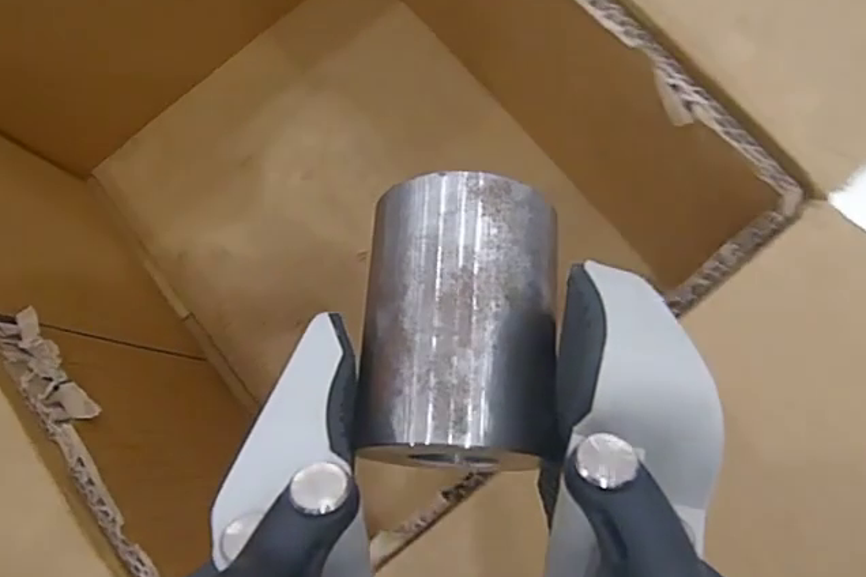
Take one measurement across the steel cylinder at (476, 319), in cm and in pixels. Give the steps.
True size ≈ 3.3 cm
Edges: (364, 318), (554, 320)
Apparent size = √((554 - 364)² + (320 - 318)²) = 190 px
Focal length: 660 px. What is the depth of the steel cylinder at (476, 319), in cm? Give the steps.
Distance from the camera = focal length × true size / apparent size = 660 × 3.3 / 190 = 11.5 cm
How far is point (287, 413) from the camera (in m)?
0.104
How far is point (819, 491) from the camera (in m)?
0.168
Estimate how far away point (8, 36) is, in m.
0.290
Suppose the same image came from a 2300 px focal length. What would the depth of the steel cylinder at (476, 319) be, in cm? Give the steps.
Distance from the camera = focal length × true size / apparent size = 2300 × 3.3 / 190 = 39.9 cm
